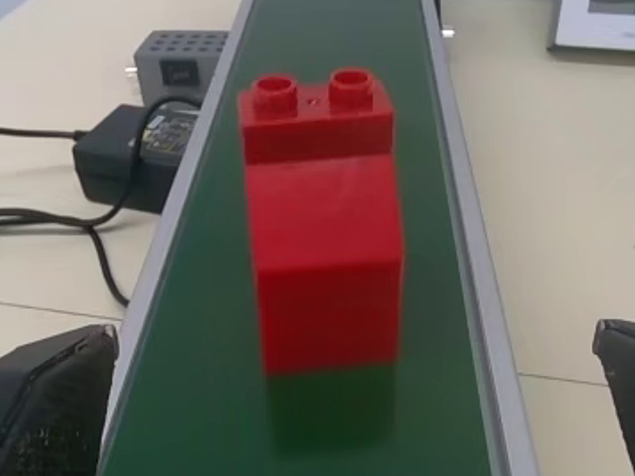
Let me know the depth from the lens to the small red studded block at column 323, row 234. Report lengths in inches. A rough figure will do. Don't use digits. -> six inches
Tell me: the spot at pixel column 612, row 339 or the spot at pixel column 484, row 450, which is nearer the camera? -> the spot at pixel column 612, row 339
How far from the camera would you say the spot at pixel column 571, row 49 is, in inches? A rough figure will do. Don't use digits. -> twenty inches
